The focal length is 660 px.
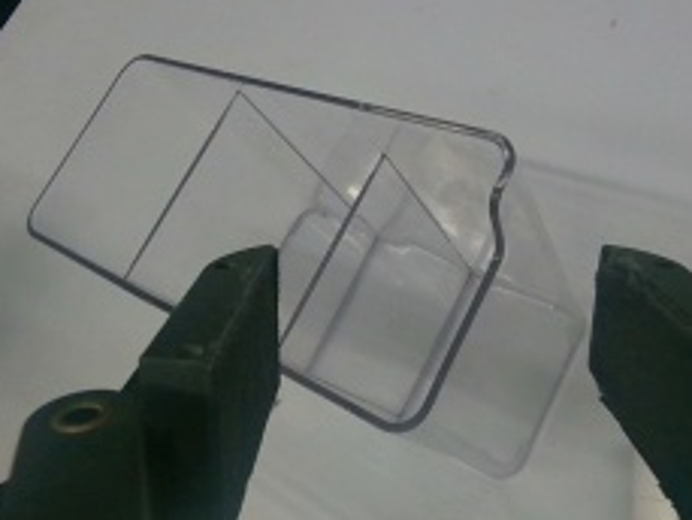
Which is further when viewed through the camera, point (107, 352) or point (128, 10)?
point (128, 10)

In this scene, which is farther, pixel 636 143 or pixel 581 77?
pixel 581 77

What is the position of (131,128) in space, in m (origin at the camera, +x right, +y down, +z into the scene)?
(-0.063, -0.039, 0.198)

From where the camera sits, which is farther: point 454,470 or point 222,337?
point 454,470

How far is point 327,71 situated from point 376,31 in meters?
0.03

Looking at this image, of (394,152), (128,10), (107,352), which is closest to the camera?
(394,152)

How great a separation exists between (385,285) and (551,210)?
0.07 m

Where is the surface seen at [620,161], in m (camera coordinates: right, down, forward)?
(0.094, -0.033, 0.219)

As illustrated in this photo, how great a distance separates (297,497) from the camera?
0.23 m

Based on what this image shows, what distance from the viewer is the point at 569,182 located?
22.5 centimetres

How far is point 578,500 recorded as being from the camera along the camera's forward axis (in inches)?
7.31

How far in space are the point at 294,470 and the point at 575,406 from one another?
99mm

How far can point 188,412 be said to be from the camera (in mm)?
69

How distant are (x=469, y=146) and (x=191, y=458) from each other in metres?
0.09

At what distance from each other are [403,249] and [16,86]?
314 mm

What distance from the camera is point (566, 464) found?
19.1 centimetres

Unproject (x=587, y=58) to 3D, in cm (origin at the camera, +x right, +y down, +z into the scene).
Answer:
(9.0, -7.5, 24.0)

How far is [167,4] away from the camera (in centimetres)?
38.8

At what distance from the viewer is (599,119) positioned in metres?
0.23

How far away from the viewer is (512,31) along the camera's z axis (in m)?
0.26

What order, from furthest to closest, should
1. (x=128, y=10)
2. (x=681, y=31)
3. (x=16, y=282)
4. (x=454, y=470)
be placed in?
(x=128, y=10) → (x=16, y=282) → (x=681, y=31) → (x=454, y=470)

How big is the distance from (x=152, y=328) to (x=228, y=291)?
0.714ft

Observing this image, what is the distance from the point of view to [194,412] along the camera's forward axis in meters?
0.07
